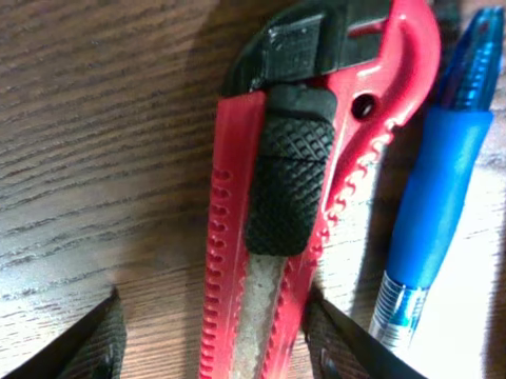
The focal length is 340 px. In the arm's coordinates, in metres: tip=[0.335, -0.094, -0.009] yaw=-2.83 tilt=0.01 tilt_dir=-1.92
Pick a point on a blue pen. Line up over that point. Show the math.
Blue pen: pixel (437, 179)
Spot straight below the gripper: (216, 313)
Gap right in the picture ≈ 0.044 m
Gap up in the picture ≈ 0.045 m
Picture right, in the arm's axes = (cos(yaw), sin(yaw)) = (cos(-2.83), sin(-2.83)) = (-0.952, -0.307)
Picture up, in the arm's axes = (-sin(yaw), cos(yaw)) = (0.307, -0.952)
Move = gap right × picture right + gap up × picture up = 0.044 × (-0.952, -0.307) + 0.045 × (0.307, -0.952) = (-0.028, -0.056) m
Goal = tip + move = (0.335, -0.094) + (-0.028, -0.056) = (0.307, -0.150) m
Distance to move = √((-0.028)² + (-0.056)²) = 0.063 m
Already lined up (within 0.02 m)? 0.063 ≥ 0.02, so no
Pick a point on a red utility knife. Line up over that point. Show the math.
Red utility knife: pixel (268, 158)
Spot straight below the gripper: (216, 313)
Gap right in the picture ≈ 0.009 m
Gap up in the picture ≈ 0.050 m
Picture right, in the arm's axes = (cos(yaw), sin(yaw)) = (cos(-2.83), sin(-2.83)) = (-0.952, -0.307)
Picture up, in the arm's axes = (-sin(yaw), cos(yaw)) = (0.307, -0.952)
Move = gap right × picture right + gap up × picture up = 0.009 × (-0.952, -0.307) + 0.050 × (0.307, -0.952) = (0.007, -0.050) m
Goal = tip + move = (0.335, -0.094) + (0.007, -0.050) = (0.342, -0.144) m
Distance to move = √(0.007² + (-0.050)²) = 0.050 m
Already lined up (within 0.02 m)? 0.050 ≥ 0.02, so no
